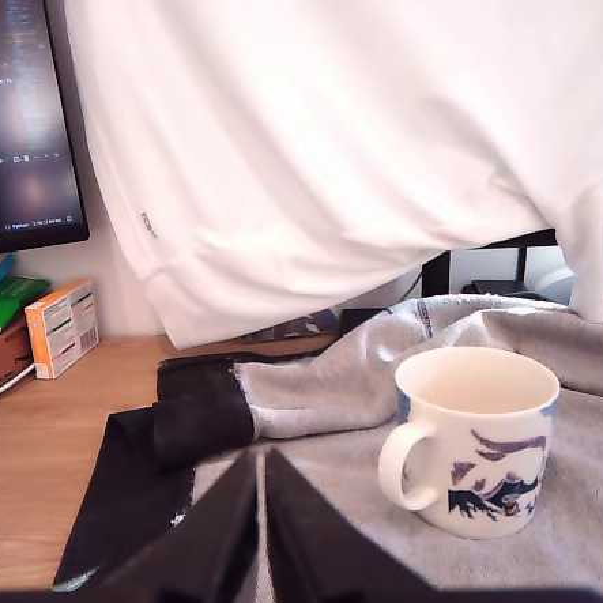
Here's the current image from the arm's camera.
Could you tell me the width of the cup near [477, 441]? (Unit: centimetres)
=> About 7.6 centimetres across.
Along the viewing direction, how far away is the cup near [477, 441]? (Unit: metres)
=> Somewhere near 0.302 metres.
